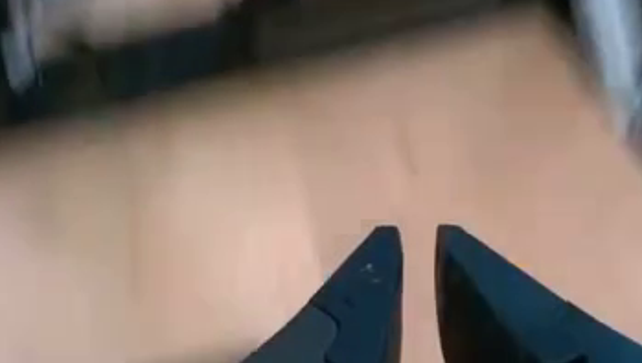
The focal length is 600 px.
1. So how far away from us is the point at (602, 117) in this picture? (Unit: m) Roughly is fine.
0.32 m from the camera.
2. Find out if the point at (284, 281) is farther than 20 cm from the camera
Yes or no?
yes
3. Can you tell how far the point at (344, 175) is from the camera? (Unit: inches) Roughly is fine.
I'd estimate 13 in.
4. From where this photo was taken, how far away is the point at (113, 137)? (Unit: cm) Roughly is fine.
About 37 cm.
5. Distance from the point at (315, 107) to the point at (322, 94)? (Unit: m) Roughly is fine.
About 0.01 m.
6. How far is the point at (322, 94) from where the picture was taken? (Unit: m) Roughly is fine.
It's about 0.36 m away.
